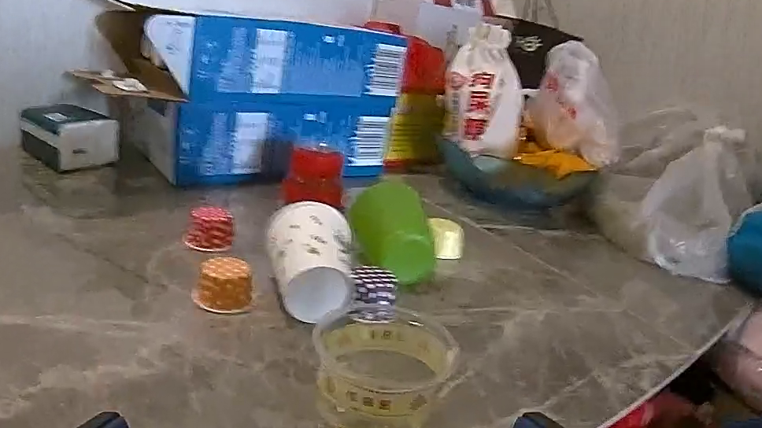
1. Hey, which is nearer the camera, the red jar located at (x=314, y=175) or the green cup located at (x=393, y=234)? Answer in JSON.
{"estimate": "green cup"}
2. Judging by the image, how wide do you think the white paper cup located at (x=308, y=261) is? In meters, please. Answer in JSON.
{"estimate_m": 0.062}
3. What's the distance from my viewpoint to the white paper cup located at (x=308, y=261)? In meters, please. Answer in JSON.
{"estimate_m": 0.425}
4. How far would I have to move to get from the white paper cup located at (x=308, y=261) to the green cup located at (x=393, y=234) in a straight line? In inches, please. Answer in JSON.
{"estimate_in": 4.1}
